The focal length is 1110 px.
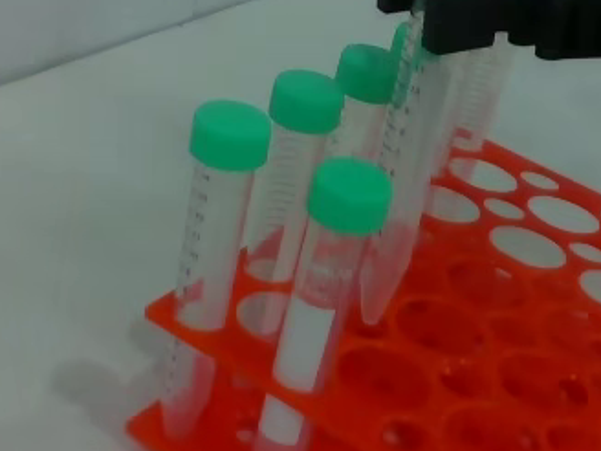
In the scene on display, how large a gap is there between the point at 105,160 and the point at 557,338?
223 millimetres

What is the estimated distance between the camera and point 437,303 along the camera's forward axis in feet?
1.187

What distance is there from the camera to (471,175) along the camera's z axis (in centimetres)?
46.1

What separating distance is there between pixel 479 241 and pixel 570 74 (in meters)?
0.336

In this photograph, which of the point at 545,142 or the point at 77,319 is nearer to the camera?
the point at 77,319

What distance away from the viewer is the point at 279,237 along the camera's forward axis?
34.1cm

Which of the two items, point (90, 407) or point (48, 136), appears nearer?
point (90, 407)

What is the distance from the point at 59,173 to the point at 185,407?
6.76 inches

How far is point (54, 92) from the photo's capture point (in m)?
0.535

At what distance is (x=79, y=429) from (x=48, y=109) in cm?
21.1

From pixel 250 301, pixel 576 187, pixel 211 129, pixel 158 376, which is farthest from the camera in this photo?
pixel 576 187

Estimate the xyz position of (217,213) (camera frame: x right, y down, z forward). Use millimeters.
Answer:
(-22, -3, 299)

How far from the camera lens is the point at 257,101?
1.888 feet

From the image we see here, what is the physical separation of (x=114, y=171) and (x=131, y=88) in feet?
0.268

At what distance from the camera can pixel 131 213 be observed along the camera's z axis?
46.3 cm

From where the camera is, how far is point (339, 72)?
35.0cm

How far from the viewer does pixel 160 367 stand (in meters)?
0.384

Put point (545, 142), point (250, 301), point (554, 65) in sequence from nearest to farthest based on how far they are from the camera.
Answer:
point (250, 301)
point (545, 142)
point (554, 65)

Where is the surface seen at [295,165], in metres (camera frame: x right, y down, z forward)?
(-0.001, -0.017, 0.327)

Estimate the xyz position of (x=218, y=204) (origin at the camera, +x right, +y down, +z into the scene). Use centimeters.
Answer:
(-2.2, -0.6, 29.8)

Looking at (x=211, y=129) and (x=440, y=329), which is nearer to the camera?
(x=211, y=129)

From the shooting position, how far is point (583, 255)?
417 millimetres

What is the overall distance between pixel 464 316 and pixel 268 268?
0.065 meters
